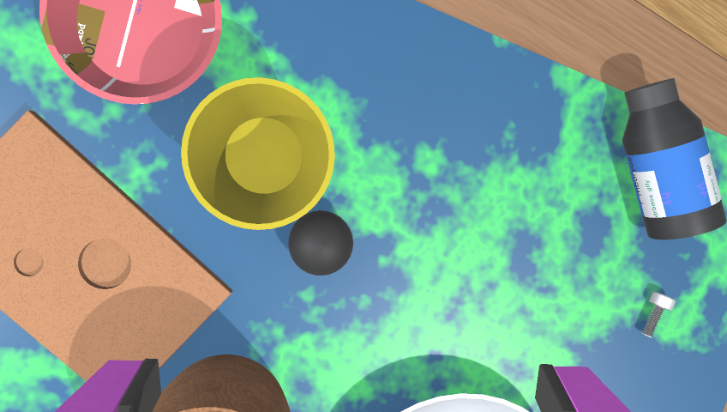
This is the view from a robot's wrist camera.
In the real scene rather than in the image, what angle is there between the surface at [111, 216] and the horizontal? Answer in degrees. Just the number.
0
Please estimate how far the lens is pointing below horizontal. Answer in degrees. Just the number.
82
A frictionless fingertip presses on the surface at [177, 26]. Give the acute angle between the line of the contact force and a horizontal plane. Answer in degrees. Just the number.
90
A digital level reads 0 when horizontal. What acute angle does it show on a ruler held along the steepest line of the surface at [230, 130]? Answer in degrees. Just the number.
80
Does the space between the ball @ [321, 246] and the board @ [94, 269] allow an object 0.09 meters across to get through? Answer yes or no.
no
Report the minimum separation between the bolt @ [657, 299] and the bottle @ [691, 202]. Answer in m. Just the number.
0.04
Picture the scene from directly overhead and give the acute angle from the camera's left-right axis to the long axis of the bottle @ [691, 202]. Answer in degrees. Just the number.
72
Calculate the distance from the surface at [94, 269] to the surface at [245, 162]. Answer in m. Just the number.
0.11
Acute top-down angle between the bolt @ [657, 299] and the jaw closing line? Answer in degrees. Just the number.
67
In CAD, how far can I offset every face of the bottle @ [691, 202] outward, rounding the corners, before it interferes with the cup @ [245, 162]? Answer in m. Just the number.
0.20
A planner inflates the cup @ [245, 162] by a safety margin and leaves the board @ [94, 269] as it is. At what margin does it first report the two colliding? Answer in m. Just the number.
0.05
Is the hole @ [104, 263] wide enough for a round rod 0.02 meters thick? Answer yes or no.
yes
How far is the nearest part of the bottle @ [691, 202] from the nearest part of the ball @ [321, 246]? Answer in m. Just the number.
0.19
